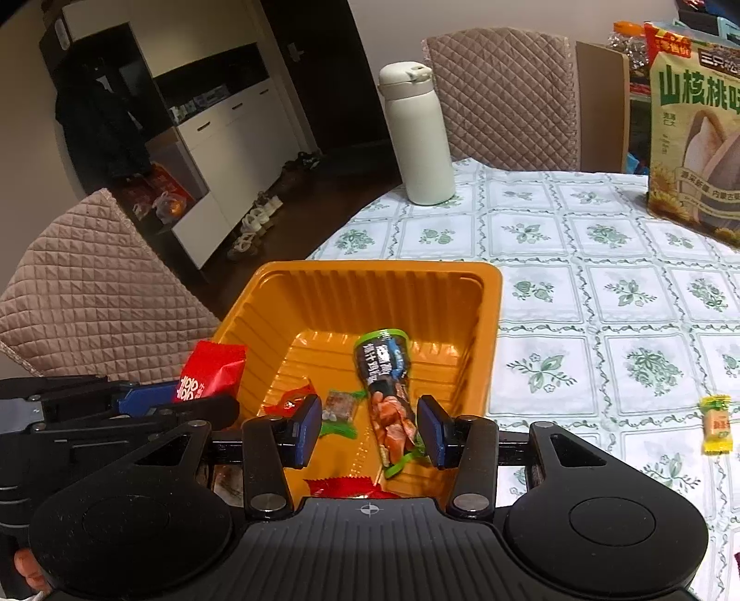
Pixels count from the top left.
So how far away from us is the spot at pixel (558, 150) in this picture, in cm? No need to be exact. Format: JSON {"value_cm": 83}
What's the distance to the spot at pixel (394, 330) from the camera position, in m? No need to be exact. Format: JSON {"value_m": 0.27}
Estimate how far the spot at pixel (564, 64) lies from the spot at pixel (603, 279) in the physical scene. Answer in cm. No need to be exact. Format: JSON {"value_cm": 83}
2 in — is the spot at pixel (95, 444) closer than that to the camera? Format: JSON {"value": false}
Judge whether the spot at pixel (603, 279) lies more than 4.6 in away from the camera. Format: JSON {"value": true}
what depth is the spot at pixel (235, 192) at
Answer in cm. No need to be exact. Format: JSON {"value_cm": 209}
